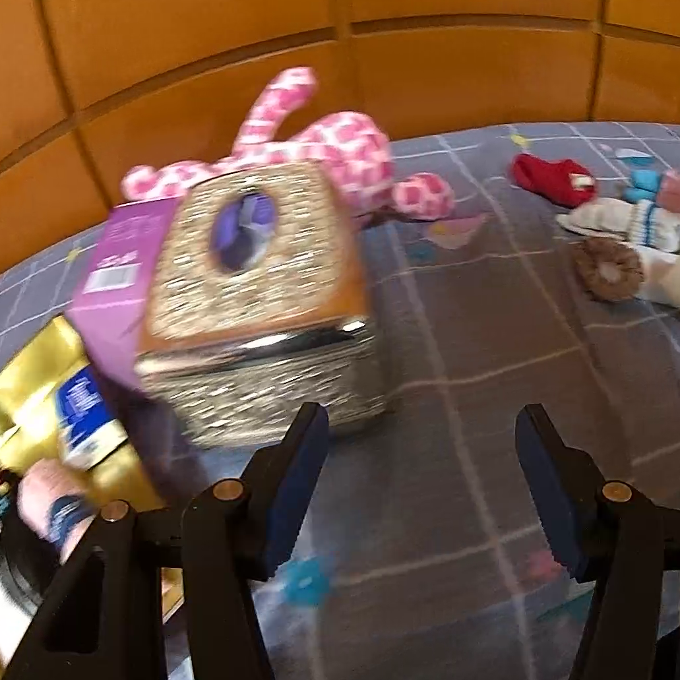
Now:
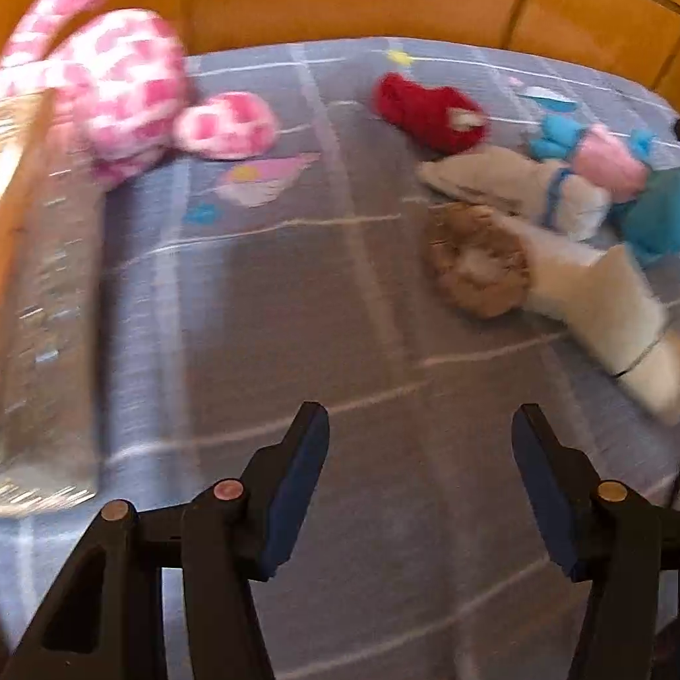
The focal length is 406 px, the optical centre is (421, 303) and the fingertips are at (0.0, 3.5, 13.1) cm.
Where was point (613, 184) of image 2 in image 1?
out of view
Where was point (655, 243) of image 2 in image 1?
out of view
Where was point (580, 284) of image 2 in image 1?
[672, 273]
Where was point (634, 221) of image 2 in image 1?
out of view
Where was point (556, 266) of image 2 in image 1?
[657, 267]
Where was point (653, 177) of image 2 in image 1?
out of view
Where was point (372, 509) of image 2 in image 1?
[569, 411]
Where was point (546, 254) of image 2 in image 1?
[650, 261]
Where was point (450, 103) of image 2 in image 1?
[568, 171]
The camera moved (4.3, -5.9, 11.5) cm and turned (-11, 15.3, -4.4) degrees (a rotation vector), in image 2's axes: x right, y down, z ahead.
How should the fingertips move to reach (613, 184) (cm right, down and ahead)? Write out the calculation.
Match in image 1: out of view, so can't triangulate
Estimated depth ≈ 27.4 cm
Right of the camera ≈ 14.6 cm
Down from the camera ≈ -9.1 cm
From the fingertips = (right, down, depth) - fingertips = (14.6, -9.1, 27.4) - (0.0, 3.5, 13.1) = (14.6, -12.6, 14.3) cm
Between the fingers? no
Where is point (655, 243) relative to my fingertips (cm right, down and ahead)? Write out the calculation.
Match in image 1: out of view, so can't triangulate
Estimated depth ≈ 26.3 cm
Right of the camera ≈ 17.3 cm
Down from the camera ≈ -4.5 cm
From the fingertips = (right, down, depth) - fingertips = (17.3, -4.5, 26.3) - (0.0, 3.5, 13.1) = (17.3, -8.0, 13.2) cm
Between the fingers? no
